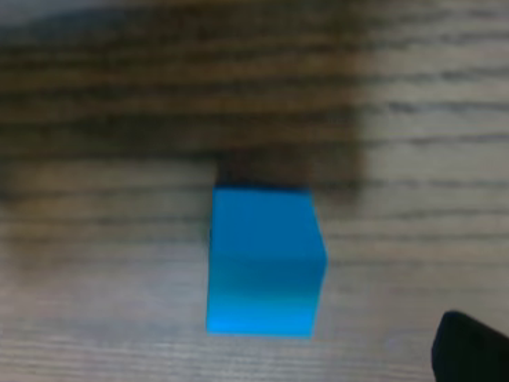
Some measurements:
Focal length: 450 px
Which way must you shift to be aligned with the blue cube: left or right?

For the blue cube, it's right.

Let me know the depth of the blue cube. Roughly is fine.

It's roughly 10 cm from the lens.

